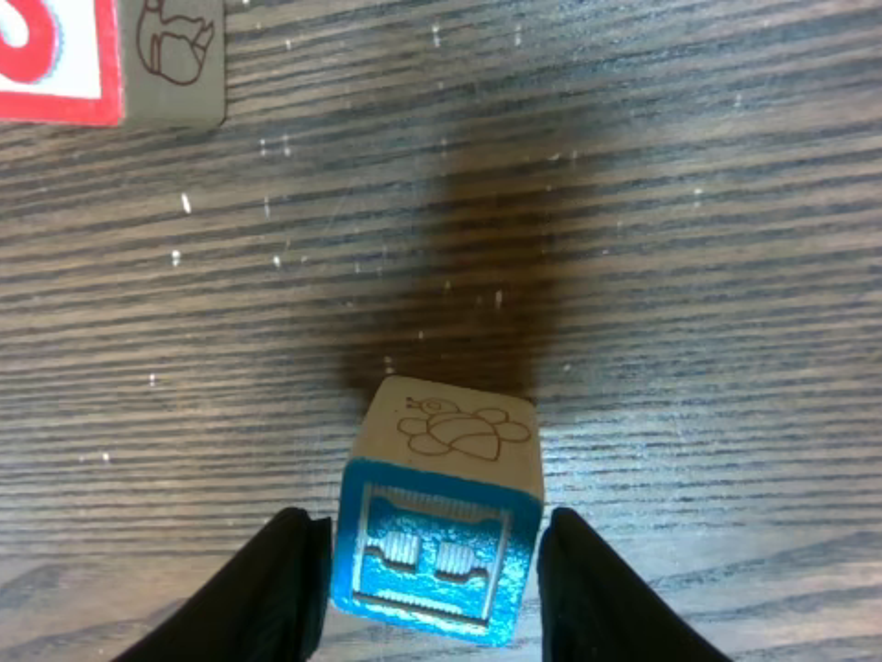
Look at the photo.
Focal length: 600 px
**Question:** Depth reading at the bright blue printed cube at (441, 480)? In cm, please.
**Answer:** 8.4 centimetres.

**Question:** Can you estimate how wide the bright blue printed cube at (441, 480) actually is? In cm, please.
**Answer:** That'd be about 2.8 centimetres.

**Question:** Give me the longest visible dimension of the bright blue printed cube at (441, 480). In cm, please.
**Answer:** I make the bright blue printed cube at (441, 480) about 4.0 centimetres.

